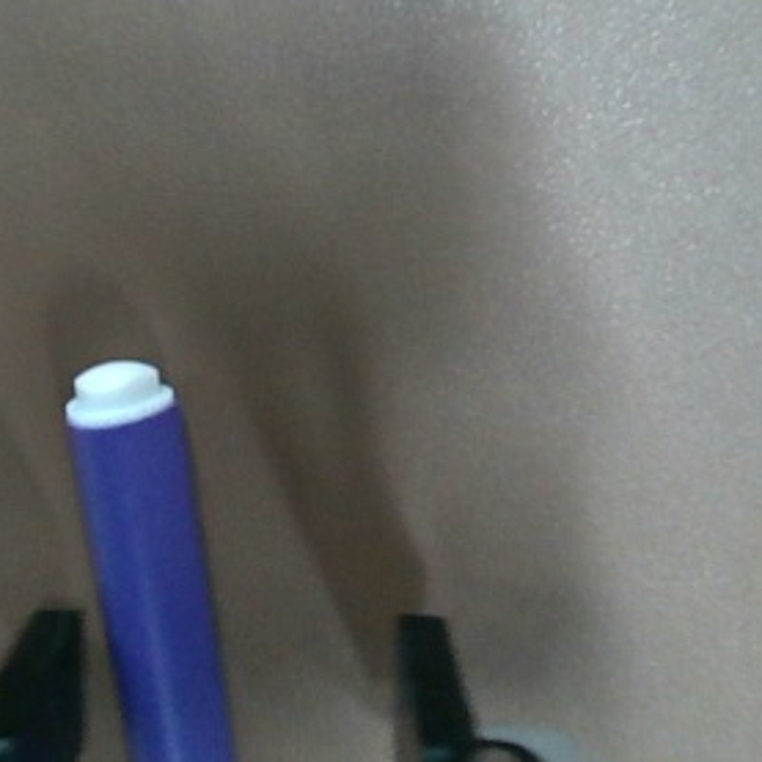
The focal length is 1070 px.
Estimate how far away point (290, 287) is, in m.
0.146
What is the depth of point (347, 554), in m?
0.151
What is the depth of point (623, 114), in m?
0.139
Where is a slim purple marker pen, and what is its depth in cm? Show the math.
Location: (125, 425)
Opposite edges: (112, 652), (214, 633)
Size in the image = √((214 - 112)² + (652 - 633)²) = 104 px
Real size ≈ 1.3 cm
Distance = focal length · real size / size in the image = 1070 · 1.3 / 104 = 13.4 cm
